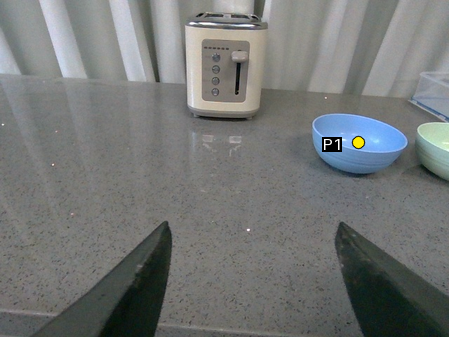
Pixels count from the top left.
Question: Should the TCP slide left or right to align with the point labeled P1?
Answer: Right.

